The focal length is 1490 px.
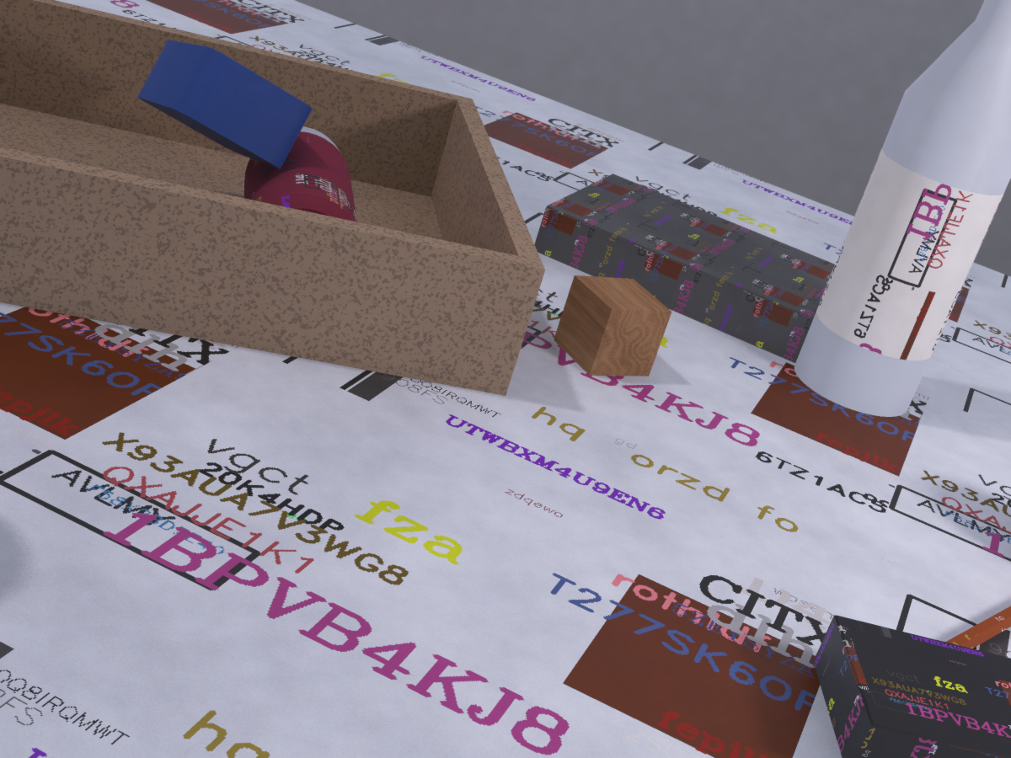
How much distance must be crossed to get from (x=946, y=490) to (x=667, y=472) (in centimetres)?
18.6

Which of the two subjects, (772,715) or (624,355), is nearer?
(772,715)

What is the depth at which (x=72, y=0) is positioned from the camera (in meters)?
1.250

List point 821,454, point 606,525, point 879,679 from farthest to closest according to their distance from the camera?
1. point 821,454
2. point 606,525
3. point 879,679

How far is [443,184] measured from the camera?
101.0cm

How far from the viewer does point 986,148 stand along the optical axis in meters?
0.848

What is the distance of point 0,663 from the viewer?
0.502 m

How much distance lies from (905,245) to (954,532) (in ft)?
0.583

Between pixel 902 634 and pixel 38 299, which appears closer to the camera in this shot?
pixel 902 634

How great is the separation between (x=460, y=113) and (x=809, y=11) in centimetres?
290.2

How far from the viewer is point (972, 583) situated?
755 mm

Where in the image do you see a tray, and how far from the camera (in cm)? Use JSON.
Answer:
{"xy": [225, 102], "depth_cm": 80.1}

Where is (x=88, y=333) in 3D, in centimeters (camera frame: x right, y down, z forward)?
(-20.4, -2.3, 73.0)

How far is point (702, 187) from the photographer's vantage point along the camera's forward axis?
4.190 ft

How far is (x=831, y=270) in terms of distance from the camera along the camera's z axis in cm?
105.2

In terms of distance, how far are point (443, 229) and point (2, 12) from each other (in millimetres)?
312

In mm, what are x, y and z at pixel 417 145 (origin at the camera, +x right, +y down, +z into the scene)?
(-61, -161, 1027)

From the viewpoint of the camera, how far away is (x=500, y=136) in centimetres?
124.5
